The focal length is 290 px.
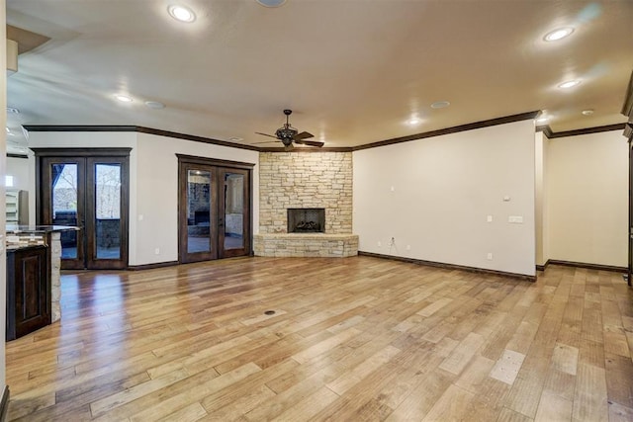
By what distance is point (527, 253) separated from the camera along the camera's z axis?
5.20 m

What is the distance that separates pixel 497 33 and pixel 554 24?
0.46 metres

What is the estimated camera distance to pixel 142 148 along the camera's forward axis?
6133 mm

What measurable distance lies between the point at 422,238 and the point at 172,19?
5.97m

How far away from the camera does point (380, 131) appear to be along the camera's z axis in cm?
643

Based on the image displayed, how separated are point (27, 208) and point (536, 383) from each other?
13812mm

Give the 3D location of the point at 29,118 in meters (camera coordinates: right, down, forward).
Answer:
(-5.38, -1.74, 5.46)

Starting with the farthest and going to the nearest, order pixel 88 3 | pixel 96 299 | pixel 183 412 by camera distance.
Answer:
1. pixel 96 299
2. pixel 88 3
3. pixel 183 412

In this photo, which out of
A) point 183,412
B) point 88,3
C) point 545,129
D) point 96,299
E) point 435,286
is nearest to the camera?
point 183,412

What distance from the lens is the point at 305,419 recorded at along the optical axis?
1.84 meters

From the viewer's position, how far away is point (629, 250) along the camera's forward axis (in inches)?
201

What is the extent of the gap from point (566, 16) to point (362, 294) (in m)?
3.80

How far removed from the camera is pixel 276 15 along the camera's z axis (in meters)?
2.49

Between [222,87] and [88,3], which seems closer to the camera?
[88,3]

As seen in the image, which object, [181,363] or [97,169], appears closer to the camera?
[181,363]

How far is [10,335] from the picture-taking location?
290 cm

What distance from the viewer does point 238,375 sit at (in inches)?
91.5

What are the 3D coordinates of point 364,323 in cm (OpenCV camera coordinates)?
(55, 129, 332)

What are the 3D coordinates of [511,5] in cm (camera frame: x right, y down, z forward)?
(158, -166, 236)

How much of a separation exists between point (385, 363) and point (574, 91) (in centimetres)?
464

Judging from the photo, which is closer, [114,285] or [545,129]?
[114,285]

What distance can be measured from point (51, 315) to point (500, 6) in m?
5.45

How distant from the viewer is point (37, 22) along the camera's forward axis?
260 centimetres
